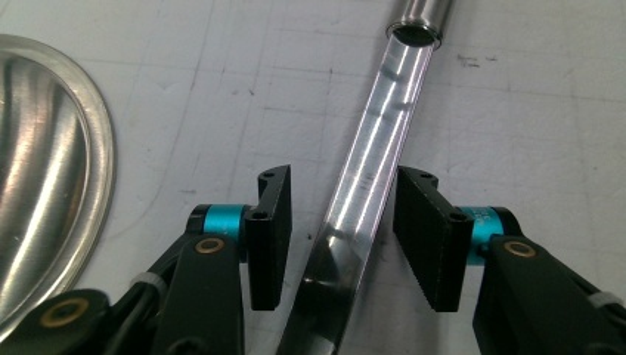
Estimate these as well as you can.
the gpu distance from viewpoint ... Not in view
